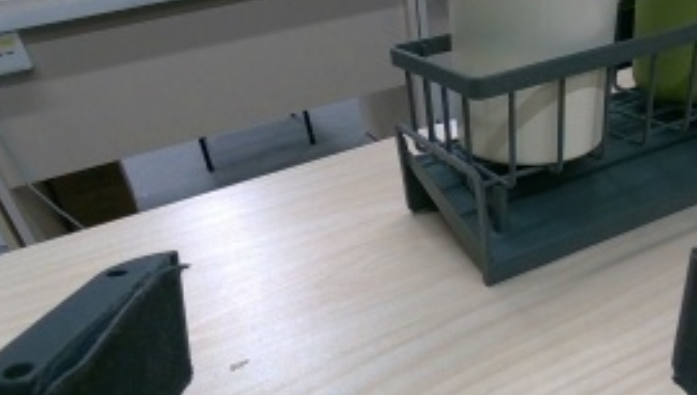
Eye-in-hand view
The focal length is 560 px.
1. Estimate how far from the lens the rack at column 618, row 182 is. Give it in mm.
304 mm
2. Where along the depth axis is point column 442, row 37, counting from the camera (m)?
0.313 m
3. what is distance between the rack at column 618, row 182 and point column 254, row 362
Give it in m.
0.217 m
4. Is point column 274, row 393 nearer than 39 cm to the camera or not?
yes
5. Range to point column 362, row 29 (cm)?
156.9 cm
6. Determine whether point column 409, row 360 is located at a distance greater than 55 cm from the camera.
no
